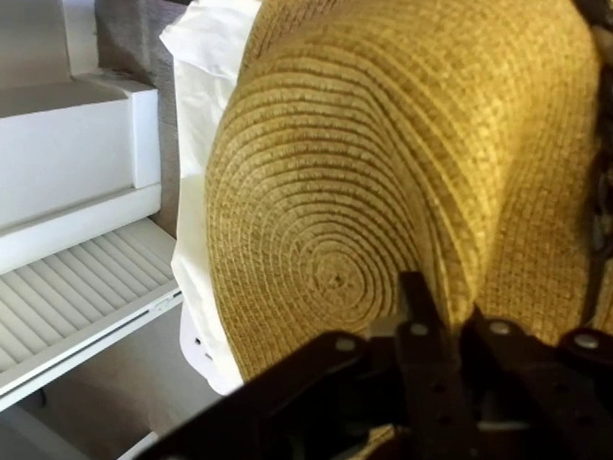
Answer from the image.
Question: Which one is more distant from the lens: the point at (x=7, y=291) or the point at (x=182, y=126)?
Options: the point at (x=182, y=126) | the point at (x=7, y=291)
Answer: the point at (x=7, y=291)

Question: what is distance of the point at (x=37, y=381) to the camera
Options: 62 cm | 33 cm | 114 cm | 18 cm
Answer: 114 cm

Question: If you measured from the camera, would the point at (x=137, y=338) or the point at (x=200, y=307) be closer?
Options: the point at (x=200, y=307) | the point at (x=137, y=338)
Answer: the point at (x=200, y=307)

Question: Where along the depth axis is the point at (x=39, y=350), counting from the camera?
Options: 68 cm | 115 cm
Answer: 115 cm

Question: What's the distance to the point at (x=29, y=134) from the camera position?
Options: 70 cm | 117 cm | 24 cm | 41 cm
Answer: 117 cm

